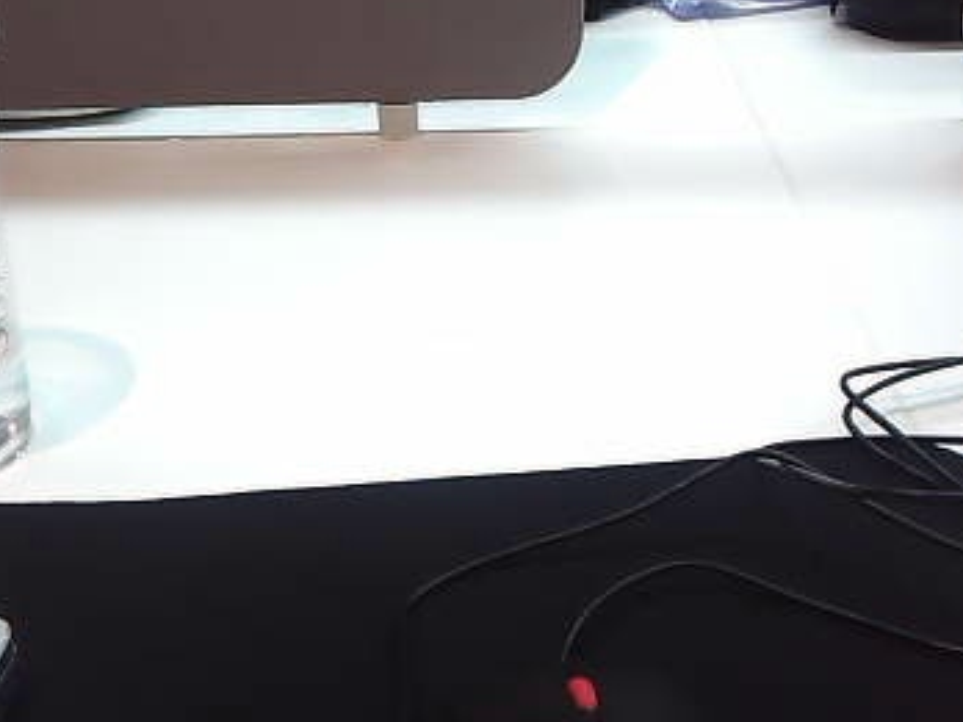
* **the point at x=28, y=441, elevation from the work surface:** 0 mm
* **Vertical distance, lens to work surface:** 226 mm
